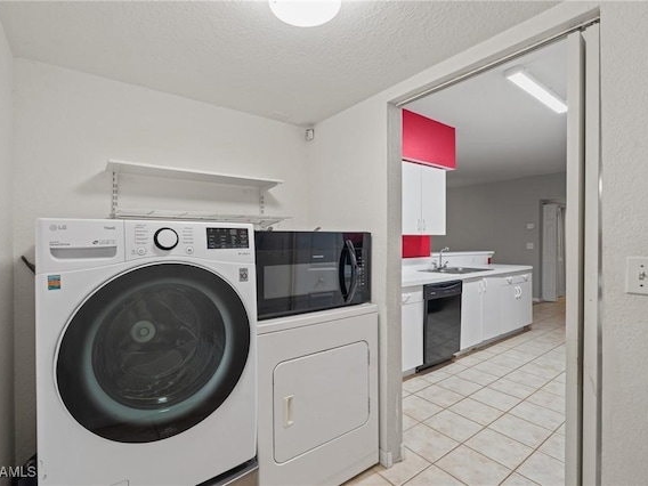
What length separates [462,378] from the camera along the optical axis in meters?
3.02

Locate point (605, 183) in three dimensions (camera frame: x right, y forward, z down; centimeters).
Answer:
(93, 111, -20)

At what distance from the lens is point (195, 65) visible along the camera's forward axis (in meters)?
1.63

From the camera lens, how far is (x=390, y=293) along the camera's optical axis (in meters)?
1.90

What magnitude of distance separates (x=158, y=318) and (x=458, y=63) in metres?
1.67

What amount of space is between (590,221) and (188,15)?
1.64 meters

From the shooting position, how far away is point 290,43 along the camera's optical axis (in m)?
1.45

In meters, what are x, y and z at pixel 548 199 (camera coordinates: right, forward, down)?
(4.09, 6.13, -0.80)

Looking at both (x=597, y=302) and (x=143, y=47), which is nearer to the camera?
(x=597, y=302)

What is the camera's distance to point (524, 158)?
4.75 m

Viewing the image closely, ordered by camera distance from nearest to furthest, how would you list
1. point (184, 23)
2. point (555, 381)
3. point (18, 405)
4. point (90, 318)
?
point (90, 318), point (184, 23), point (18, 405), point (555, 381)

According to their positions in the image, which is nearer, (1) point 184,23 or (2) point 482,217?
(1) point 184,23

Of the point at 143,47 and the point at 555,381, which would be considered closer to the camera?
the point at 143,47

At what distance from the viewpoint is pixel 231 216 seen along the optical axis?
6.93 ft

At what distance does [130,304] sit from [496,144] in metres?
4.19

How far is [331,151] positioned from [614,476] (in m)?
2.03

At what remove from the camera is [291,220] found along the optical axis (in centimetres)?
243

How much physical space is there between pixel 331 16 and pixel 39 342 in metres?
1.38

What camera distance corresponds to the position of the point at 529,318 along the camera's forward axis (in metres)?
4.52

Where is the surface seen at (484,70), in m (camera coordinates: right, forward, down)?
(0.73, 1.52, -0.78)

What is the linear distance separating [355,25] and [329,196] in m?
1.11

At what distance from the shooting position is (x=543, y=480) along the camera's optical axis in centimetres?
173

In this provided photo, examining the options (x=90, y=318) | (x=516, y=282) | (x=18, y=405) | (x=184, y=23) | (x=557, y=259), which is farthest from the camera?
(x=557, y=259)
